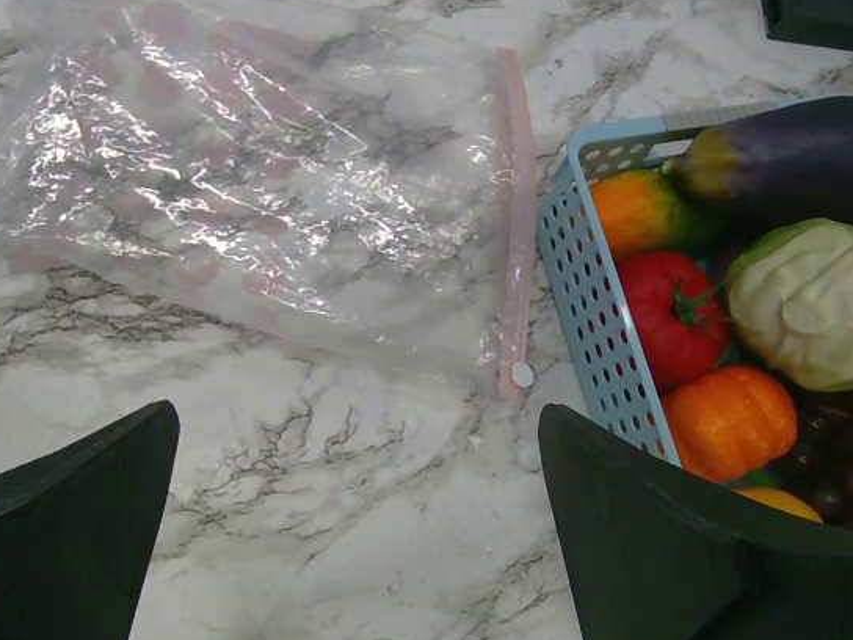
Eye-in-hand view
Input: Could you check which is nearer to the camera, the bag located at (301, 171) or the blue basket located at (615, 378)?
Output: the blue basket
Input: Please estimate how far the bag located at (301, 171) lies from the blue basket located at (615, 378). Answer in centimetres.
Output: around 23.3 centimetres
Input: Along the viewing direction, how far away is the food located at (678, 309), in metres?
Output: around 0.335 metres
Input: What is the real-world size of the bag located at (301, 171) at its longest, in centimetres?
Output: around 35.0 centimetres
